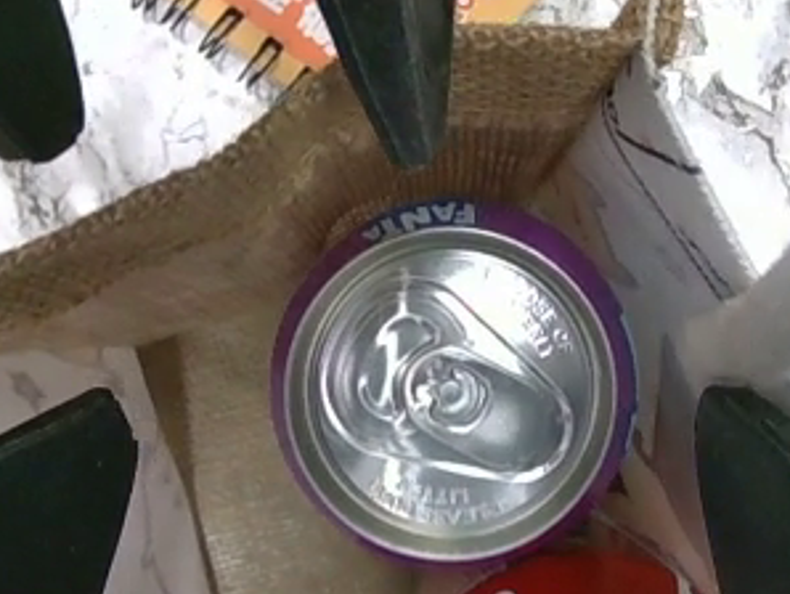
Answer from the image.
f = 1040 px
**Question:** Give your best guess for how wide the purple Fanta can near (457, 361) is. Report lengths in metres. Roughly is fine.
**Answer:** Roughly 0.06 m.

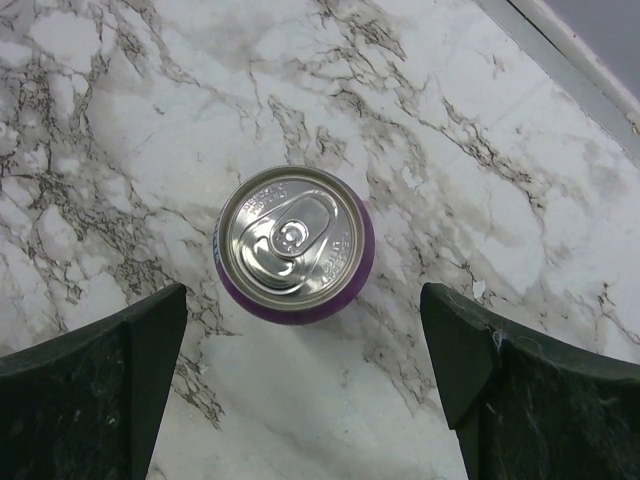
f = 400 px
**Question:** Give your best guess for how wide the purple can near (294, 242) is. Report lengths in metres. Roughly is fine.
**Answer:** Roughly 0.06 m.

